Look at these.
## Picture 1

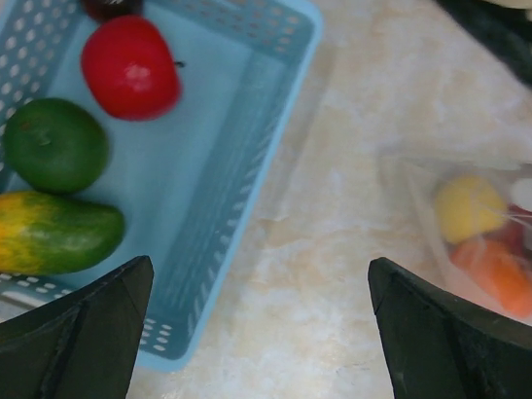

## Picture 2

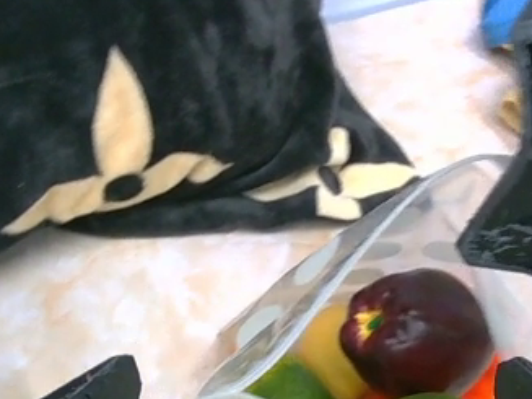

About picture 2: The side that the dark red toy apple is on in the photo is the right.
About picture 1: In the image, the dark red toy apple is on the left.
